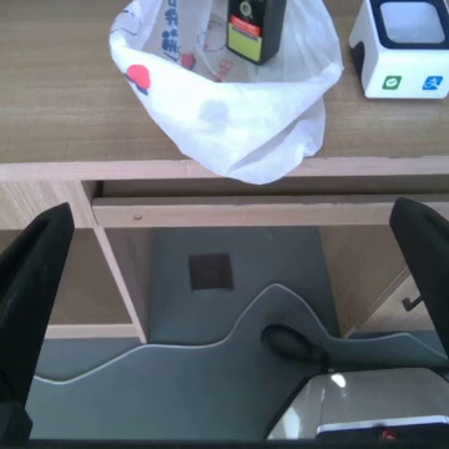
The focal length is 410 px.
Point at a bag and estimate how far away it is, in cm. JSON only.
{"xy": [237, 110], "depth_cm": 36.9}
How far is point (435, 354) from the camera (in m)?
1.022
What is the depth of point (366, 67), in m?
0.464
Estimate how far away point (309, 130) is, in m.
0.426
